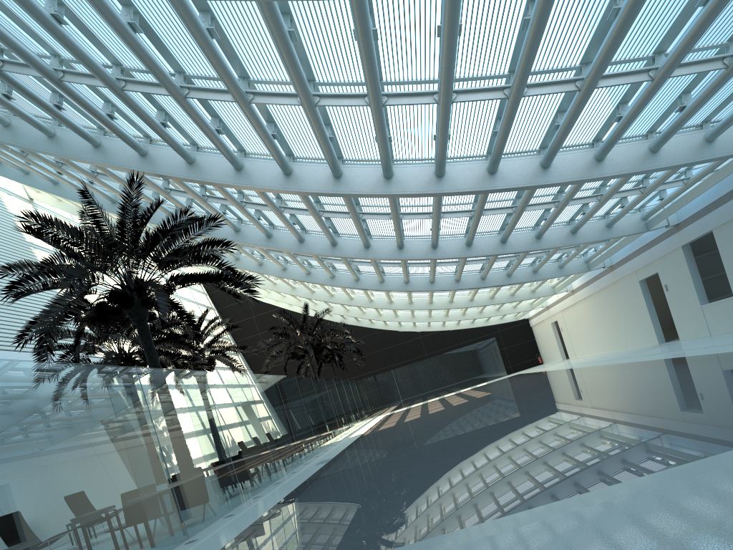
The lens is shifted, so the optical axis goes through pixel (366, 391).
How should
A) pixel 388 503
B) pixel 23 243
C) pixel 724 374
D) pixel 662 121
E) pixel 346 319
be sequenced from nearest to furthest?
pixel 388 503 → pixel 724 374 → pixel 662 121 → pixel 23 243 → pixel 346 319

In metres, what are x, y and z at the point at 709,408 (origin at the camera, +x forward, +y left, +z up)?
(6.71, -3.68, -0.19)

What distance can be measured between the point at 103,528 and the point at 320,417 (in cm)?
1558

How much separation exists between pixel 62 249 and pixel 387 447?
8089 mm

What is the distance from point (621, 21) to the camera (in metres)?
6.80

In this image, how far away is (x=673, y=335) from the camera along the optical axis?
80.4 feet

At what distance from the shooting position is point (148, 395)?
931 centimetres

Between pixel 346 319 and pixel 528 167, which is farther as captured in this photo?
pixel 346 319

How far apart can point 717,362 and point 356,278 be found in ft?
47.8

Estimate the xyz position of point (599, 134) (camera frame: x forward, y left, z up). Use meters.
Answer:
(11.07, -4.13, 4.54)

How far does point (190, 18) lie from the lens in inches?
267

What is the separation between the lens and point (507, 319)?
1627 inches

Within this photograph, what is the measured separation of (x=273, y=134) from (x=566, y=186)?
7.06 metres

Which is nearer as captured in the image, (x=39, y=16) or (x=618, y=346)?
(x=39, y=16)

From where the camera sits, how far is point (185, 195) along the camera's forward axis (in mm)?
15241

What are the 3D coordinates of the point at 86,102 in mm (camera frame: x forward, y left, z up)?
(9884, 4439, 4566)

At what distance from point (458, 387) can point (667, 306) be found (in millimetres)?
14293

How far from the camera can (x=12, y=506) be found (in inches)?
227

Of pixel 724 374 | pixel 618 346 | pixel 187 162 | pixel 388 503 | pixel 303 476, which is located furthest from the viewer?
pixel 618 346

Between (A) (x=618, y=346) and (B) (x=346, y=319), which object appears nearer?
(A) (x=618, y=346)

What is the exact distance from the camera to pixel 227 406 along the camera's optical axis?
12779 mm

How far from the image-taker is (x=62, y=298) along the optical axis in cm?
1149

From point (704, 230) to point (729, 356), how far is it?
239 inches
